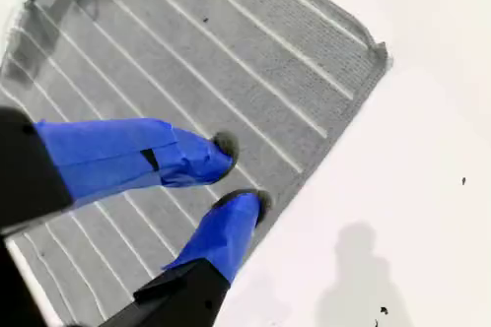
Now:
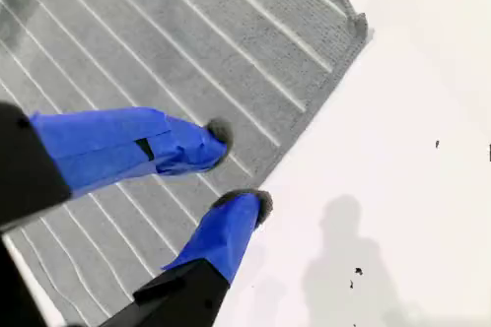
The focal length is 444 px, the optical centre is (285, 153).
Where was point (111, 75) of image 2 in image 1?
[138, 108]
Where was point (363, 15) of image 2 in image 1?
[383, 44]
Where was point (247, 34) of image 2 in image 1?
[270, 66]
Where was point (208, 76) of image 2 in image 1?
[232, 106]
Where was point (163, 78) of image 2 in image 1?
[188, 110]
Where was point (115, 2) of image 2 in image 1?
[144, 40]
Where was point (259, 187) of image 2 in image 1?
[282, 214]
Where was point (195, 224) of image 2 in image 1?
hidden
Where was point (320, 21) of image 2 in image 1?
[341, 51]
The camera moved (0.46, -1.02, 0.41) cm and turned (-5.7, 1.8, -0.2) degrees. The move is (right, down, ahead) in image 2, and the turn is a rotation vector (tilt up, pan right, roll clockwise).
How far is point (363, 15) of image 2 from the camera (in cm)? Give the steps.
In image 1: (383, 44)
Lens distortion: small
Corrected for the turn = (383, 44) rotated by (5.7, -1.8, 0.2) degrees = (372, -3)
Disparity in y = -3 - 15 = -18 px
Pixels from centre = -3 - 153 = -156 px
Depth = (focal length * move down - pixels from centre * move ahead) / disparity = (444 * (-1.02) - (-156) * 0.41) / (-18) = (-452.88 - (-63.96)) / (-18) = -388.92 / (-18) = 21.6 cm
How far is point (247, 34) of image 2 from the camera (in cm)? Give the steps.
In image 1: (270, 66)
Lens distortion: small
Corrected for the turn = (270, 66) rotated by (5.7, -1.8, 0.2) degrees = (256, 19)
Disparity in y = 19 - 34 = -15 px
Pixels from centre = 19 - 153 = -134 px
Depth = (focal length * move down - pixels from centre * move ahead) / disparity = (444 * (-1.02) - (-134) * 0.41) / (-15) = (-452.88 - (-54.94)) / (-15) = -397.94 / (-15) = 26.5 cm
